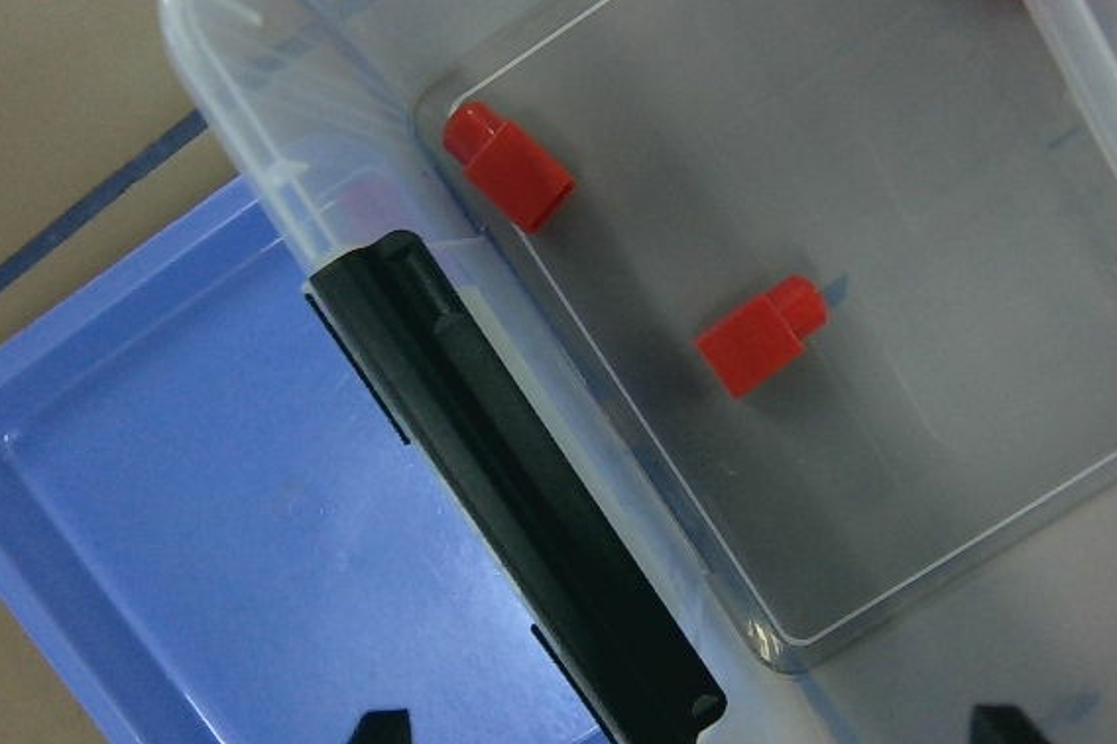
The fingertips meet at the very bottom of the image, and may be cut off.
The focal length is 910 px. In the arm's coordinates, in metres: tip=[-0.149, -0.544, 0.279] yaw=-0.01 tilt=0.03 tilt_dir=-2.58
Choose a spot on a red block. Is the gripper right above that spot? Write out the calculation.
Red block: pixel (504, 160)
Spot straight below the gripper: (665, 441)
Gap right in the picture ≈ -0.068 m
Gap up in the picture ≈ 0.128 m
Picture right, in the arm's axes = (cos(yaw), sin(yaw)) = (cos(-0.01), sin(-0.01)) = (1.000, -0.010)
Picture up, in the arm's axes = (-sin(yaw), cos(yaw)) = (0.010, 1.000)
Move = gap right × picture right + gap up × picture up = -0.068 × (1.000, -0.010) + 0.128 × (0.010, 1.000) = (-0.067, 0.129) m
Goal = tip + move = (-0.149, -0.544) + (-0.067, 0.129) = (-0.216, -0.415) m
Distance to move = √((-0.067)² + 0.129²) = 0.145 m
Lined up (within 0.02 m)? 0.145 ≥ 0.02, so no
